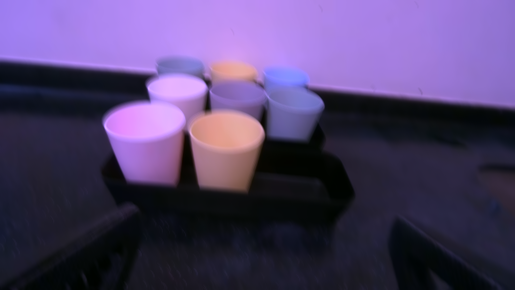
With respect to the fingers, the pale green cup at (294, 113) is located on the right.
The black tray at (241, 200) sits 16.3 cm from the gripper's fingertips.
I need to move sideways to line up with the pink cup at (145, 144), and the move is 10.3 cm left.
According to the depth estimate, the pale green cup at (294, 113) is 31.6 cm from the camera.
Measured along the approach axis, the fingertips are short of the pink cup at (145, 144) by 13.0 cm.
